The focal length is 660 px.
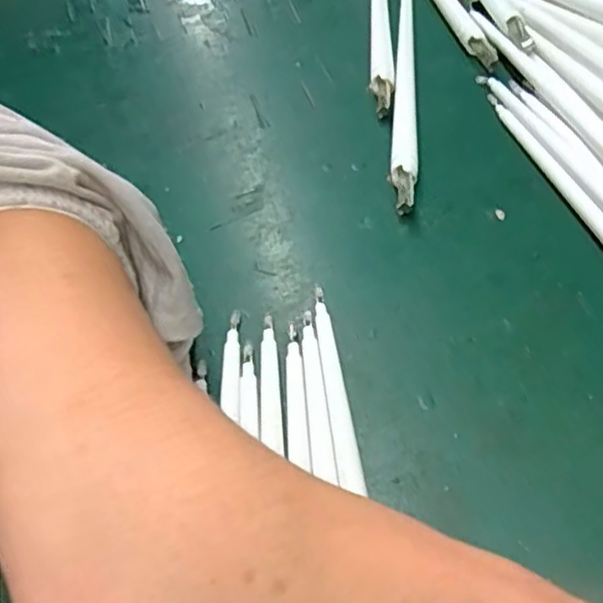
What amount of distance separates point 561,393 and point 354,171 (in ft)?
0.457

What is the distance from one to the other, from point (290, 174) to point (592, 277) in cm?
14.0

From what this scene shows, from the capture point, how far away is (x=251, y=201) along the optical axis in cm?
29.4

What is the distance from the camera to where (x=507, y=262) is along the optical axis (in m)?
0.254

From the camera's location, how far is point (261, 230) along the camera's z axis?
11.04 inches

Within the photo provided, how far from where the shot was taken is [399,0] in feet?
1.251

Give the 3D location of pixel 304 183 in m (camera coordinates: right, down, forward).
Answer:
(0.002, -0.052, 0.299)

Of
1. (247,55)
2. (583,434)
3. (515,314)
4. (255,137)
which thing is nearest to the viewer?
(583,434)

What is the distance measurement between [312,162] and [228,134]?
0.048 metres

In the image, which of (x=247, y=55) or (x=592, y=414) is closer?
(x=592, y=414)

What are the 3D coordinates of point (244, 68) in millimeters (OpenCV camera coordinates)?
(-28, -121, 358)

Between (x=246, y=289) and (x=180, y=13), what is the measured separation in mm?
217

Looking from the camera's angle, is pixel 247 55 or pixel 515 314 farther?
pixel 247 55

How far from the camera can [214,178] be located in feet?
1.001

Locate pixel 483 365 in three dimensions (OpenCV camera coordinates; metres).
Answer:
(0.064, 0.023, 0.226)

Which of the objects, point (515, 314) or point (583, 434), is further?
point (515, 314)

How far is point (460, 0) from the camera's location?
1.199ft

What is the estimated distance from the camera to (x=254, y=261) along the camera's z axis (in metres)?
0.270

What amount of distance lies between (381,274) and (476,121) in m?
0.103

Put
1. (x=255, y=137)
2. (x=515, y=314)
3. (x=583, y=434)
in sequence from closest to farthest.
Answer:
(x=583, y=434)
(x=515, y=314)
(x=255, y=137)

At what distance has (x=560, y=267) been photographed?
249 mm

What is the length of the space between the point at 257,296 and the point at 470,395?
9.0 cm

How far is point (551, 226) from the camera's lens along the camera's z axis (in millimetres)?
264
